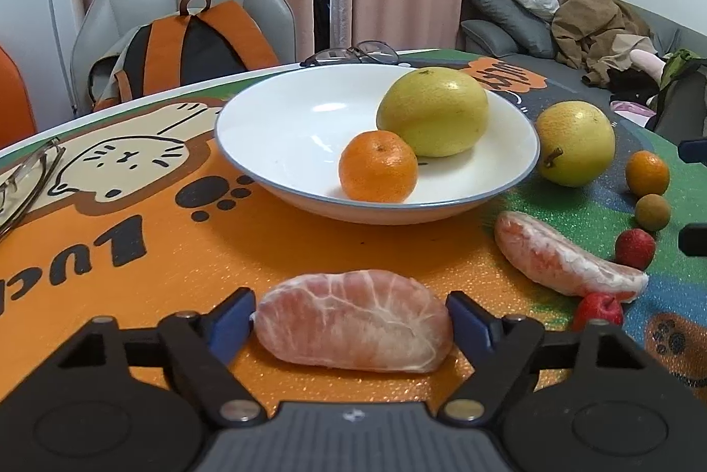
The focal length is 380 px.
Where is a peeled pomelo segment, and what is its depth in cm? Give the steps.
Location: (357, 320)
Edges: (351, 369), (355, 271)
Apparent size = sqrt((355 - 351)**2 + (369 - 271)**2) = 98 px
Actual size ~ 3.8 cm
Depth = focal length * actual size / apparent size = 380 * 3.8 / 98 = 14.7 cm
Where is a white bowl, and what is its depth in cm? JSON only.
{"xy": [286, 129], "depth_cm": 26.7}
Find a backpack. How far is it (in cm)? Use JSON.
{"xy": [183, 48], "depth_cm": 59.8}
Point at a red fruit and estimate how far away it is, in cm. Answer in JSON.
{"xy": [635, 248], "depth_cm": 16.7}
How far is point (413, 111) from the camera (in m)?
0.225
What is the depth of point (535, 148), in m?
0.205
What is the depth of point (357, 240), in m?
0.200
